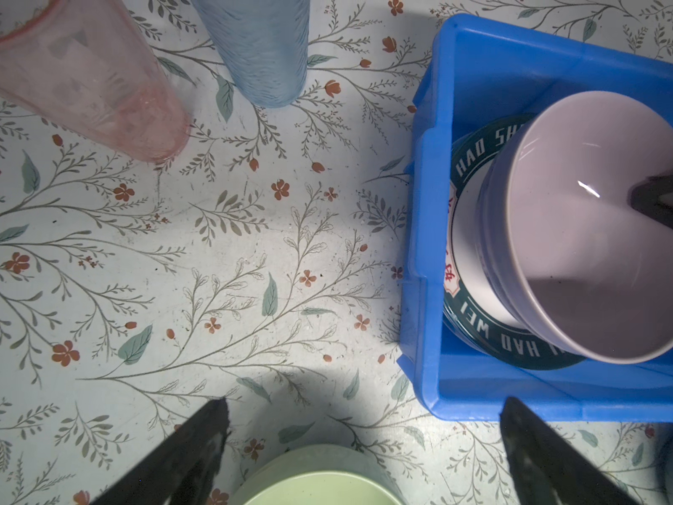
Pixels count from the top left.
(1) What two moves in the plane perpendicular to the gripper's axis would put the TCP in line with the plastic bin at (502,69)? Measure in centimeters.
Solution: You'd move 11.0 cm to the right and 10.8 cm up.
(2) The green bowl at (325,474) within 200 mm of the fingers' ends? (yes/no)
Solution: Yes
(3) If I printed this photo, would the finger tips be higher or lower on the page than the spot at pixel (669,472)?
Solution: The finger tips are higher in the photo.
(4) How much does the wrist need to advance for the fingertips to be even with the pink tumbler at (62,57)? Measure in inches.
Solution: About 3.5 in, forward only.
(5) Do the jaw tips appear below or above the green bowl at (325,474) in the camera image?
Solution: The jaw tips appear above the green bowl at (325,474) in the camera image.
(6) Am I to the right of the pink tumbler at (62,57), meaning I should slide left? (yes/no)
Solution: Yes
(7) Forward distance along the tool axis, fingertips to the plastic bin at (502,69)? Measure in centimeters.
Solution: 18.9 cm from the fingertips.
